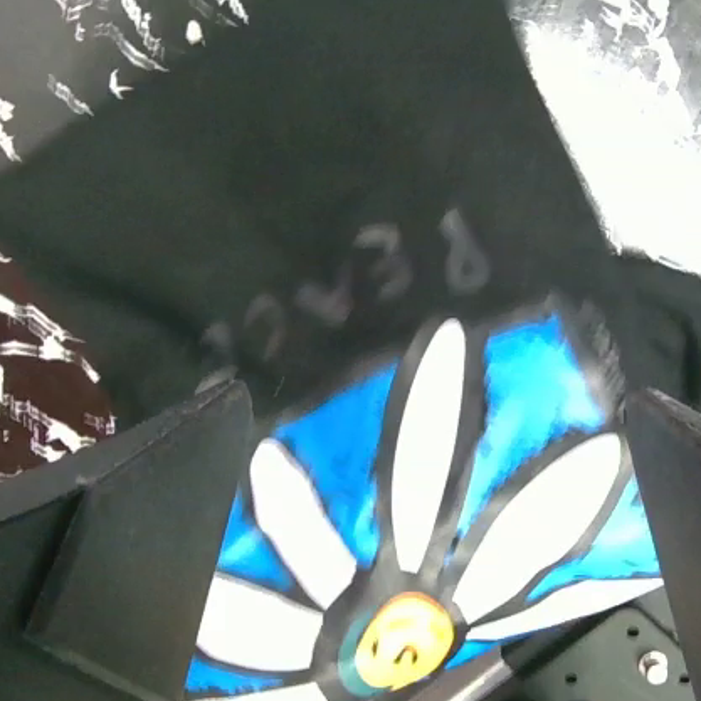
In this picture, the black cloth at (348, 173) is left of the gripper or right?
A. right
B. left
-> B
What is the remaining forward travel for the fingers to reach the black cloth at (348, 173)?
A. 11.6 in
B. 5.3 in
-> B
